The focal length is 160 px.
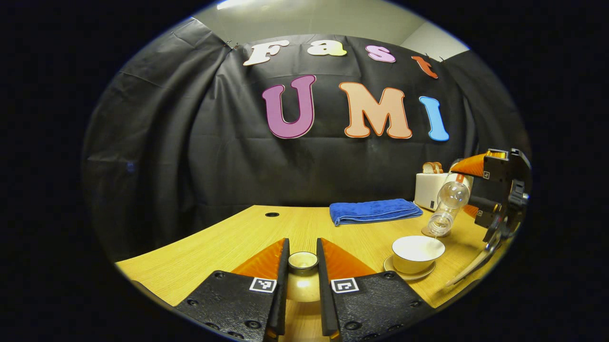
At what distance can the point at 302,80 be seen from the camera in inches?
20.51

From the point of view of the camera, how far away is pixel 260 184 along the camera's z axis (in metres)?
0.684

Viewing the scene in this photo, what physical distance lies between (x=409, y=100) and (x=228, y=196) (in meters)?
1.024

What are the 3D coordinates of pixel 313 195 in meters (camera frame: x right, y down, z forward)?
(0.045, 0.110, 0.660)

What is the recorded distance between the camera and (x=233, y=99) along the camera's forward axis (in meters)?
0.618

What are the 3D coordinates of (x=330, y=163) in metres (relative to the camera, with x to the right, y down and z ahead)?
(0.116, -0.050, 0.636)

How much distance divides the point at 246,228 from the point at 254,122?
1.722 feet

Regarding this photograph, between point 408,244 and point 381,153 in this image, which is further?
point 381,153

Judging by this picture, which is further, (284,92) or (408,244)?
(284,92)

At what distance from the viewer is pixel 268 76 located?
0.631 metres

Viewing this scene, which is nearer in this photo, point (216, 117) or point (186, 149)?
point (186, 149)

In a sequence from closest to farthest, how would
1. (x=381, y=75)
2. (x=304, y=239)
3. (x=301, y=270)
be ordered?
(x=301, y=270) < (x=304, y=239) < (x=381, y=75)

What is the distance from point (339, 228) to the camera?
0.407 m

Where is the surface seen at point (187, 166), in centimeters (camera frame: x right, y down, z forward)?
(-45.4, -3.5, 46.9)

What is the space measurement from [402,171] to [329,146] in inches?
14.17

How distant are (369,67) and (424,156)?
1.946 ft

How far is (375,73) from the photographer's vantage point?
562 mm

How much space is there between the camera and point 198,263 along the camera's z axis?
17.5 centimetres

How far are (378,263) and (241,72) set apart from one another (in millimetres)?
1065

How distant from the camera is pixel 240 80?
2.070 feet

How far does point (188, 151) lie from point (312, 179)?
541 mm

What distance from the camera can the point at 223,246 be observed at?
0.262 m

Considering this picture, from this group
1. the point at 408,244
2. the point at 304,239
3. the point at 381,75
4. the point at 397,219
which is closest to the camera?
the point at 408,244
